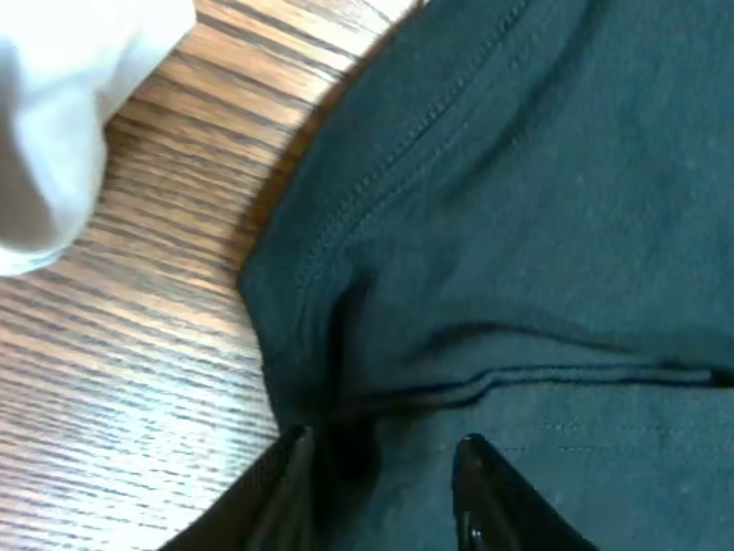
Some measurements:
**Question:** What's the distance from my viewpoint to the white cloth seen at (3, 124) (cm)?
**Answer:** Close to 8.7 cm.

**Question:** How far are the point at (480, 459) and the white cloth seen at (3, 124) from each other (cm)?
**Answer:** About 9.8 cm.

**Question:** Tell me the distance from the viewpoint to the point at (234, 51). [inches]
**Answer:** About 4.6 in from the camera.

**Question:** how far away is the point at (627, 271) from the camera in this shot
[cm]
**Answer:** I'd say 13.7 cm.

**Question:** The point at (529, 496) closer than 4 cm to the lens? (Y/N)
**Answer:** N

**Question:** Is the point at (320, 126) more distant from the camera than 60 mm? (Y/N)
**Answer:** Y

